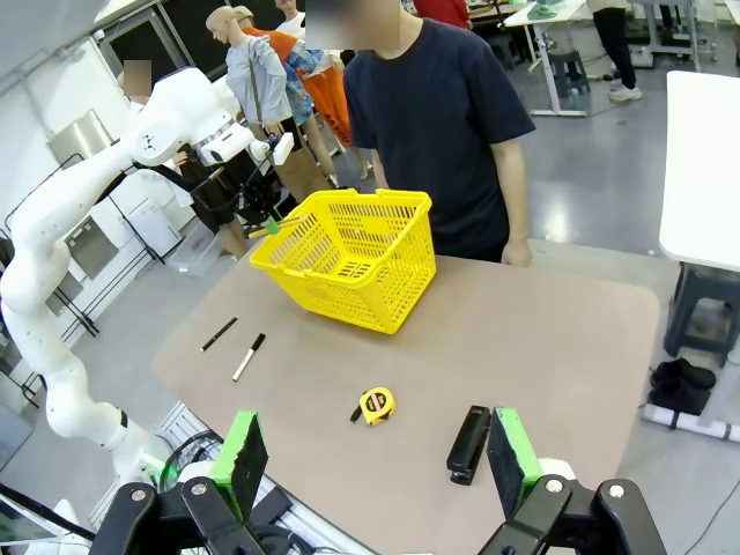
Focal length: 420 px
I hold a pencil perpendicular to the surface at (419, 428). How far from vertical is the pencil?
About 0 deg
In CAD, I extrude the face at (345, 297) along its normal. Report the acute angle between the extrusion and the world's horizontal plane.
About 8 deg
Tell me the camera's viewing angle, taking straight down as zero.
About 53 deg
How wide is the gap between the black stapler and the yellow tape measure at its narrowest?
About 139mm
